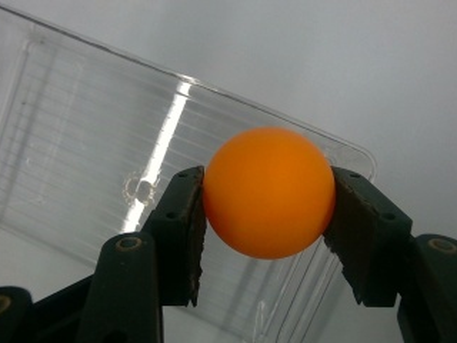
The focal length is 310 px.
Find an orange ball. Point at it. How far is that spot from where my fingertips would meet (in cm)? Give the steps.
Where the fingertips would meet: pixel (265, 192), depth: about 11.4 cm
Orange ball: pixel (269, 182), depth: about 7.5 cm
Ahead = object depth - fingertip depth = 7.5 - 11.4 = -3.9 cm
Right of the fingertips: about -0.2 cm
Down from the fingertips: about -0.5 cm
Straight-line distance = sqrt(ahead^2 + right^2 + down^2) = sqrt((-3.9)^2 + (-0.2)^2 + (-0.5)^2) = 3.9 cm
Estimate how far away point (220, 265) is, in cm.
23.3
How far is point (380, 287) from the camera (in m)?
0.068
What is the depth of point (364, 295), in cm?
6.8
